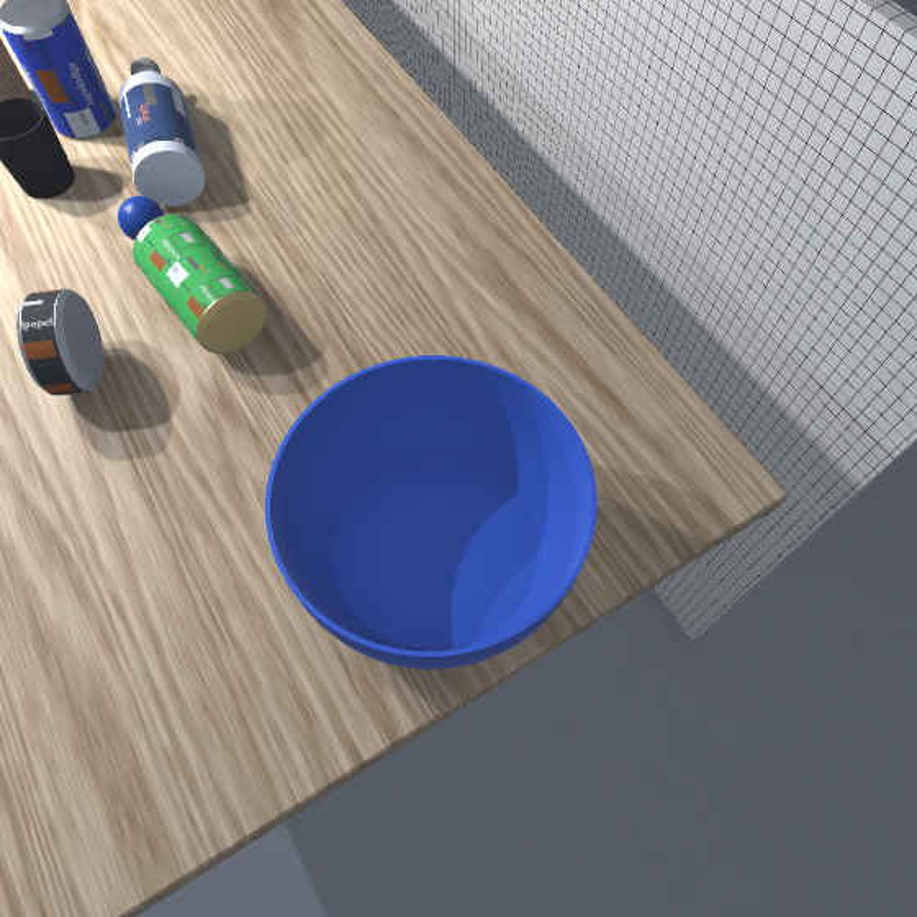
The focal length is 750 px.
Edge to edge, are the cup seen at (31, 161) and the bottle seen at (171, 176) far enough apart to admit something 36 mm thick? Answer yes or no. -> yes
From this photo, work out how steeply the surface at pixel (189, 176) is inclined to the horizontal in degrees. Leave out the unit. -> 90
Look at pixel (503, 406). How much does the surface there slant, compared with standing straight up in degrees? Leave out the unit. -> 7
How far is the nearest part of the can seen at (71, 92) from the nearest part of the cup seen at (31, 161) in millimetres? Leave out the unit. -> 31
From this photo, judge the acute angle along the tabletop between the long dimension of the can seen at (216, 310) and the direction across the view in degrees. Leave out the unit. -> 51
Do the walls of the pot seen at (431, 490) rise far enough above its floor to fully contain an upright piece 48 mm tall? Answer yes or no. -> yes
